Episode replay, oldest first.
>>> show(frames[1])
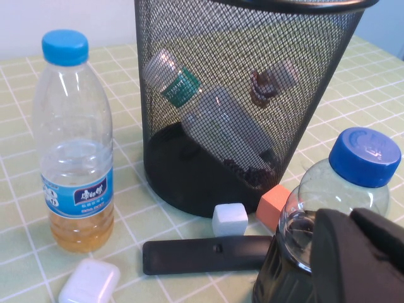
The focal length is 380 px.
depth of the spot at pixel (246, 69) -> 32.0 cm.
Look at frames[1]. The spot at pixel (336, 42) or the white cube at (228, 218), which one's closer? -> The spot at pixel (336, 42).
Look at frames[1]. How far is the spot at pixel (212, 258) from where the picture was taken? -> 38.8 cm.
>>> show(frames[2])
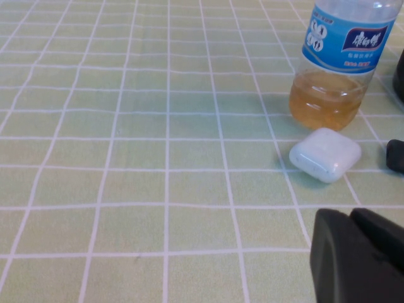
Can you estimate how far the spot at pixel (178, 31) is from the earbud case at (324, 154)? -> 28.6 cm.
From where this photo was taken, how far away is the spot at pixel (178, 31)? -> 49.4 cm.
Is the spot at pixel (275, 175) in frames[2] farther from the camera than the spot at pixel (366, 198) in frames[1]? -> Yes.
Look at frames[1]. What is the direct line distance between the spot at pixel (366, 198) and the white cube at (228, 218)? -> 18.3 cm.
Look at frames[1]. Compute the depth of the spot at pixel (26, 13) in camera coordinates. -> 64.9 cm.
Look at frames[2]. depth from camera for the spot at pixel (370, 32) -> 28.1 cm.
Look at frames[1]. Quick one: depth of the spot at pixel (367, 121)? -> 64.6 cm.
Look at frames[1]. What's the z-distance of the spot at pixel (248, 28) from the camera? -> 28.6 cm.
